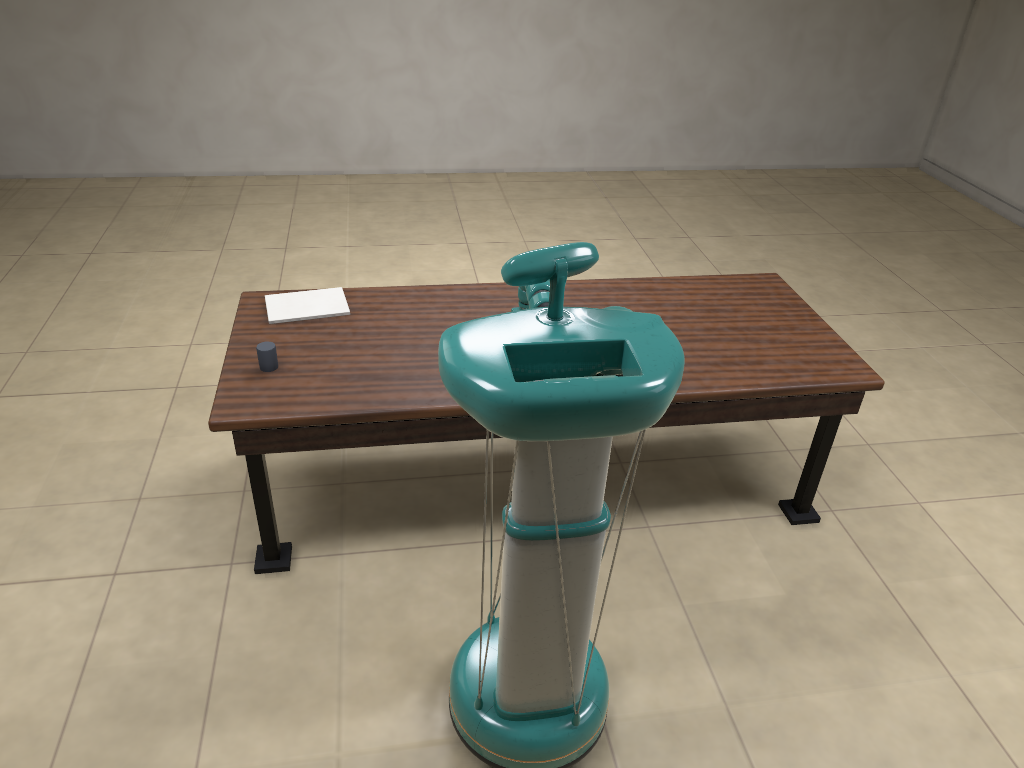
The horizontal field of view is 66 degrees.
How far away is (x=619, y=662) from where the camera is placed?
2918 millimetres

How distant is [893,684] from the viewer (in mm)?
2891

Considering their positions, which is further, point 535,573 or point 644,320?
point 535,573

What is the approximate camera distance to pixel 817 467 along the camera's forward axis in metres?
3.443

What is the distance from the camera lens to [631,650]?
296.5 cm

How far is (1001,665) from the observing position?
2.982 metres

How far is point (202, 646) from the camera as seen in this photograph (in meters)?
2.896

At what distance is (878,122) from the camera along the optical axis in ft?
25.429

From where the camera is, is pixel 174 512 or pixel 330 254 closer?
pixel 174 512

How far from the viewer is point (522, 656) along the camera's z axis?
91.10 inches

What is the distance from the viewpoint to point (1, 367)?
4.346 meters

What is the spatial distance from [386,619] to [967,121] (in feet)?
24.075

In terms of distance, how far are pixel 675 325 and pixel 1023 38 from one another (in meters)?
5.639

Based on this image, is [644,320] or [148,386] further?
[148,386]

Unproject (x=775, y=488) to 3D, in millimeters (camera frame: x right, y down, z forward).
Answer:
(1274, 505, 3781)

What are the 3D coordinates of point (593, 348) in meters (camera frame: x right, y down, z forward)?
(0.199, -0.087, 1.906)

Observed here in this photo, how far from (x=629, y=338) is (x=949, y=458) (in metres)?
2.942

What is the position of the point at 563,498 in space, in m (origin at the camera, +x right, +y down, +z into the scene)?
(0.132, 0.293, 2.002)

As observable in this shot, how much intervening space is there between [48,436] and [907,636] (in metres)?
3.996

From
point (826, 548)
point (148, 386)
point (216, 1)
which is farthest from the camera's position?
point (216, 1)

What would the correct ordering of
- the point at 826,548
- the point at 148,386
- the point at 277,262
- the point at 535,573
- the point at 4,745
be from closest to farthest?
1. the point at 535,573
2. the point at 4,745
3. the point at 826,548
4. the point at 148,386
5. the point at 277,262

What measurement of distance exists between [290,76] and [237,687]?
5.416 metres

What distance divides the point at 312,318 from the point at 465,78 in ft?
14.109
